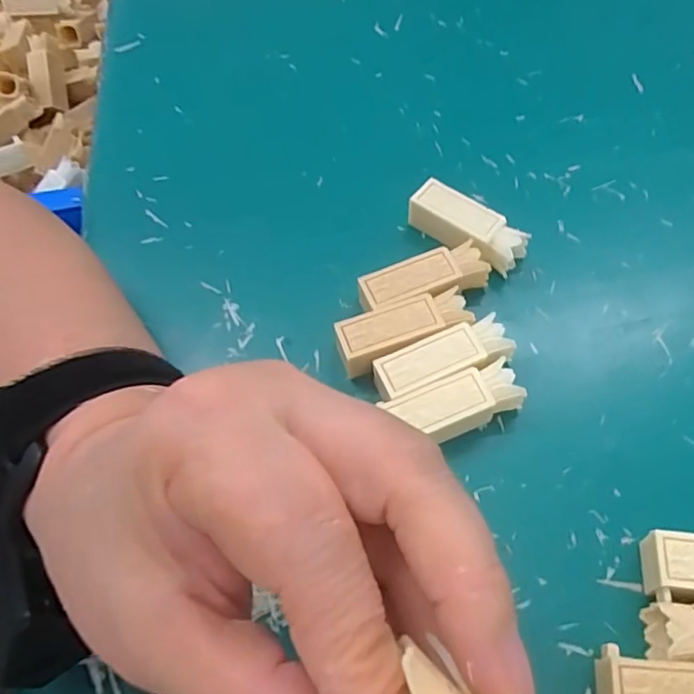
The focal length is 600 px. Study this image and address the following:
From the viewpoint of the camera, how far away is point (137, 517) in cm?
12.4

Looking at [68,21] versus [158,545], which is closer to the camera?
[158,545]

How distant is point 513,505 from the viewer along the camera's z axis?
0.803ft

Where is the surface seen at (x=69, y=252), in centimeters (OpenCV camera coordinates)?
(-11.1, -3.9, 25.8)

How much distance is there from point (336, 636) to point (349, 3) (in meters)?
0.441

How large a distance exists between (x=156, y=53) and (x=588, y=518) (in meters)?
0.379

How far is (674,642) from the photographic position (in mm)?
197

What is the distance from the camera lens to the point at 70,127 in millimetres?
525

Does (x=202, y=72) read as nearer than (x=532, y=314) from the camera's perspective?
No

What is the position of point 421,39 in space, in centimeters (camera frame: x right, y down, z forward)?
(5.3, -20.8, 39.6)

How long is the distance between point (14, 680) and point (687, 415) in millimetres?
268

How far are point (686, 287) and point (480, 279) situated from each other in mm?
106

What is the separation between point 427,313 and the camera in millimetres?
271

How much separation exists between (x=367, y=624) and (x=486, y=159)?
29.4cm

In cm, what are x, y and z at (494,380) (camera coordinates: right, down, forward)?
(6.4, 1.4, 25.1)

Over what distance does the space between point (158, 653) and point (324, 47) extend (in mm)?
378

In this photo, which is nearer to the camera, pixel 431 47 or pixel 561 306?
pixel 561 306

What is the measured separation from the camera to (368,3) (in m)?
0.425

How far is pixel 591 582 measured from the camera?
227mm

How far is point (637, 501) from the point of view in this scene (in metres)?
0.240

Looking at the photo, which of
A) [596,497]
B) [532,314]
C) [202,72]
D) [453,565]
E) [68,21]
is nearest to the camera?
[453,565]

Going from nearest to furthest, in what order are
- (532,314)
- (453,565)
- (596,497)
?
(453,565)
(596,497)
(532,314)

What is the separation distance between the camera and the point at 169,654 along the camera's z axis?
120 millimetres
